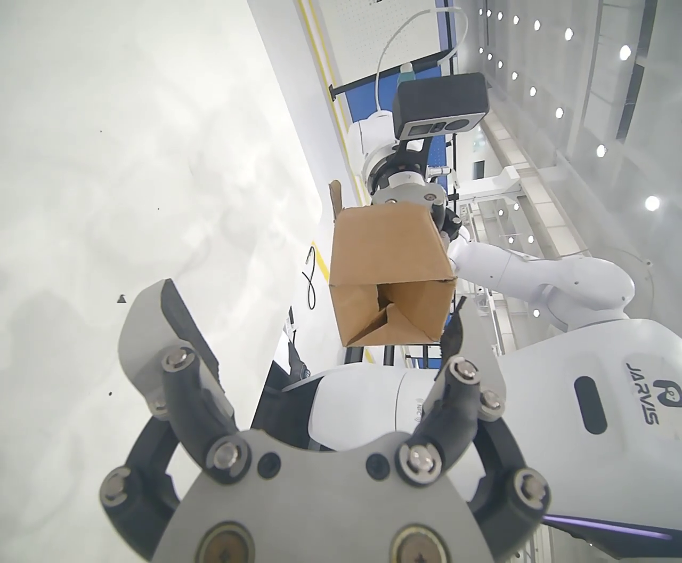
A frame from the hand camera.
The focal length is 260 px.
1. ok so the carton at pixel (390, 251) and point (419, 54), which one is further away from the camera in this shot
point (419, 54)
